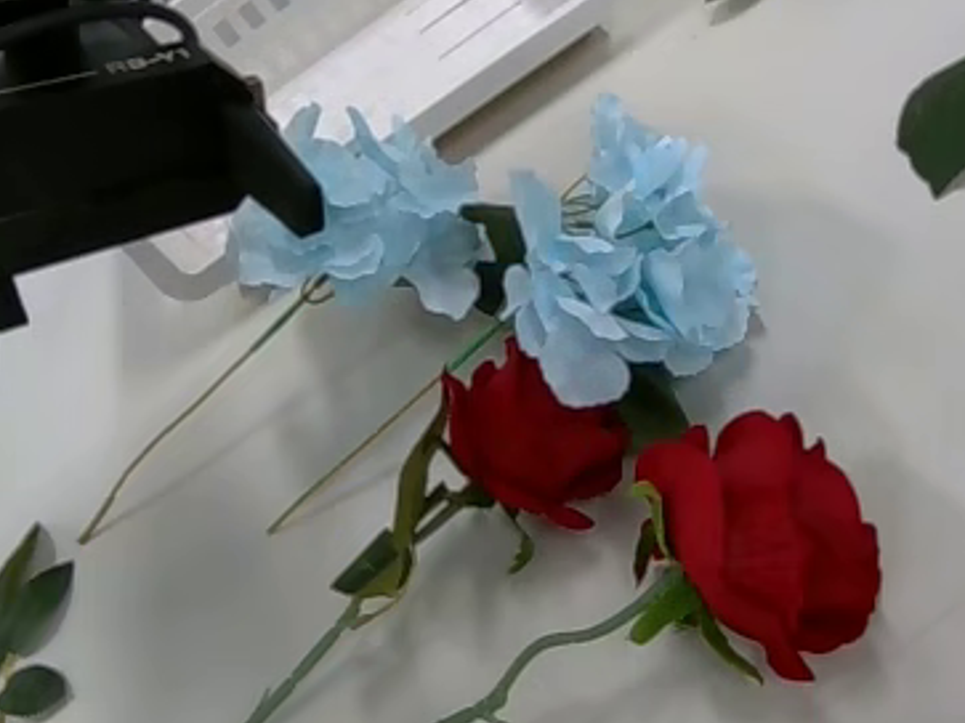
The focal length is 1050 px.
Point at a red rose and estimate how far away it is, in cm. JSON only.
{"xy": [774, 540], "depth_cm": 32.4}
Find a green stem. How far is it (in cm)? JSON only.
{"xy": [490, 711], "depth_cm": 39.0}
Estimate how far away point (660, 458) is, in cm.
35.1
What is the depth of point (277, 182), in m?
0.369
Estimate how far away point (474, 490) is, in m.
0.430
